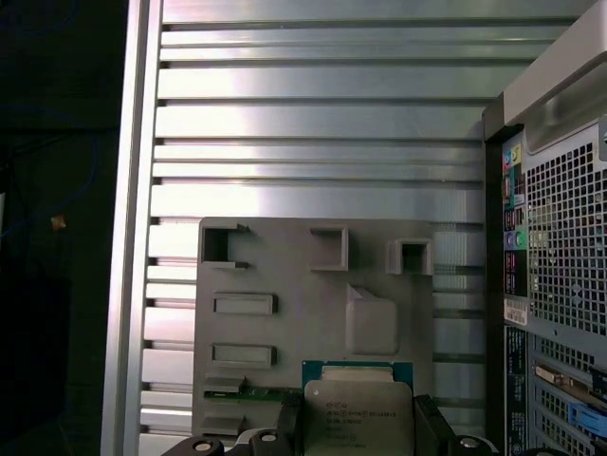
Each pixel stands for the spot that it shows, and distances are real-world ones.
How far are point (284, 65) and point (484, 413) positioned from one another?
372 millimetres

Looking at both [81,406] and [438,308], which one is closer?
[438,308]

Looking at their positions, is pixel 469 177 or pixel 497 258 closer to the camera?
pixel 497 258

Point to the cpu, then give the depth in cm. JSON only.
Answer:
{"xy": [358, 410], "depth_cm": 12.3}

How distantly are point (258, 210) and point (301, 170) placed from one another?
0.182ft

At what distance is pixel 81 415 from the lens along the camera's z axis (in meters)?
1.15

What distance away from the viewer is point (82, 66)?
123.7 centimetres

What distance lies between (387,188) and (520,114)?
121 millimetres

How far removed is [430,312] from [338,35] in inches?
10.82

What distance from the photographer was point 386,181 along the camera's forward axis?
0.35 metres

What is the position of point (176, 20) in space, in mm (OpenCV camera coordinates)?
(-128, -214, 376)

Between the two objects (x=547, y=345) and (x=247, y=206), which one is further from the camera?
(x=247, y=206)

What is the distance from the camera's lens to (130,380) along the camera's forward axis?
1.165ft

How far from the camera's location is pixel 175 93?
0.37 meters

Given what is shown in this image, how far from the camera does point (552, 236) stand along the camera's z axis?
0.25 m

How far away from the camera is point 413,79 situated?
0.35 metres

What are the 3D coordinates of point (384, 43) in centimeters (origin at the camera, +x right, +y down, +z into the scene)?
(7.8, -18.1, 35.7)

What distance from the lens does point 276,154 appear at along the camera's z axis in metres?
0.36
